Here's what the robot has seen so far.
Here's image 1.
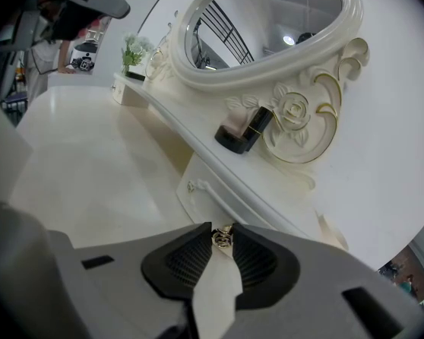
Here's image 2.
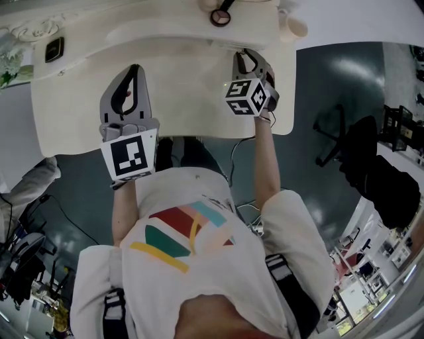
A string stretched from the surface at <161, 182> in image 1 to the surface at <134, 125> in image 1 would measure 199 mm.
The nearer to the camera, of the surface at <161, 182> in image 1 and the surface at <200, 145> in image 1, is the surface at <200, 145> in image 1.
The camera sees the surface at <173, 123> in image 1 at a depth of 145 mm.
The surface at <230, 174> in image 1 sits 103 mm from the camera.
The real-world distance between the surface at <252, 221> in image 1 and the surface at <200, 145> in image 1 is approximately 93 mm.
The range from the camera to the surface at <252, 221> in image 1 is 98 mm.
